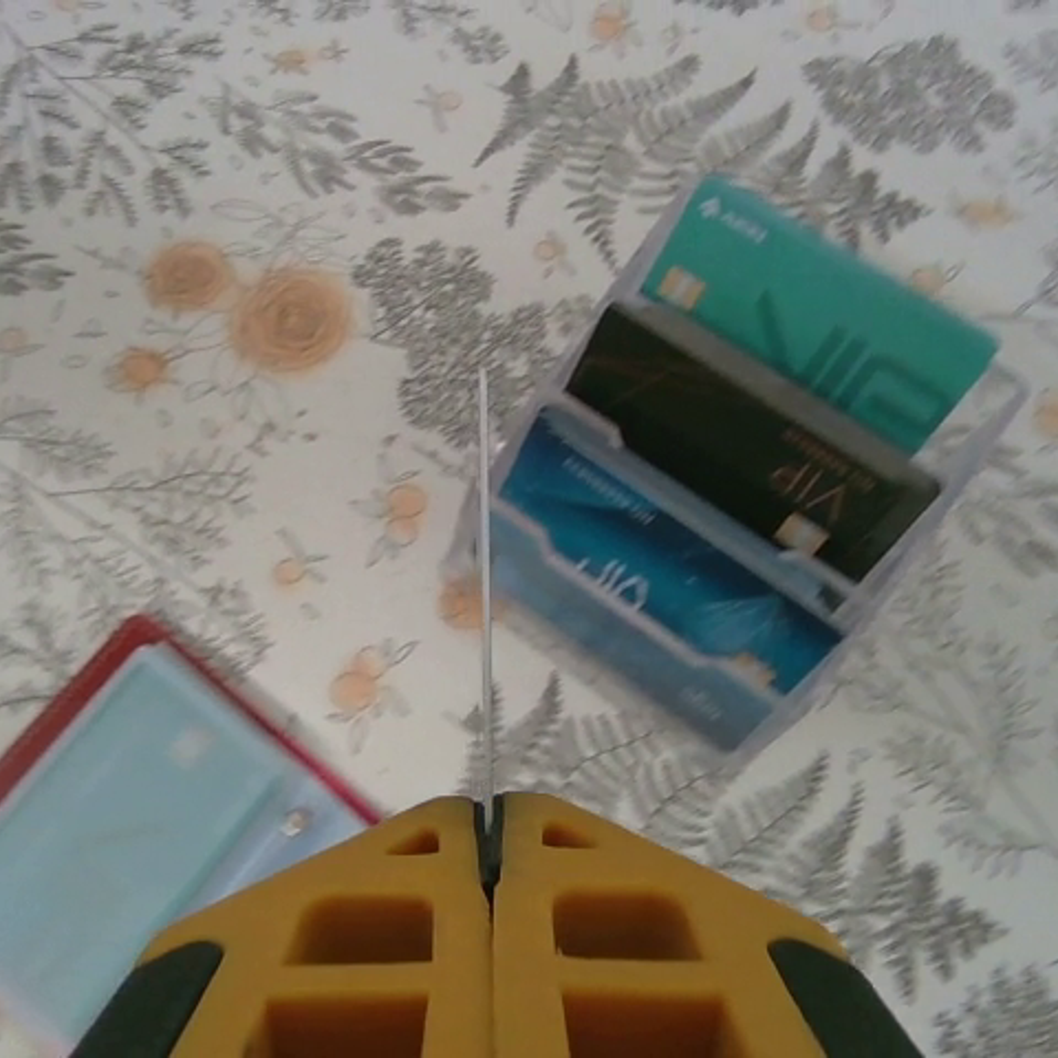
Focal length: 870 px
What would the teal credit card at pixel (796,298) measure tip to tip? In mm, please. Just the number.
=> 85
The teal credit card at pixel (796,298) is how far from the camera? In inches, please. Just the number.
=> 8.8
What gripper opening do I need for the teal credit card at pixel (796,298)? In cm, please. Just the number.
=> 3.3
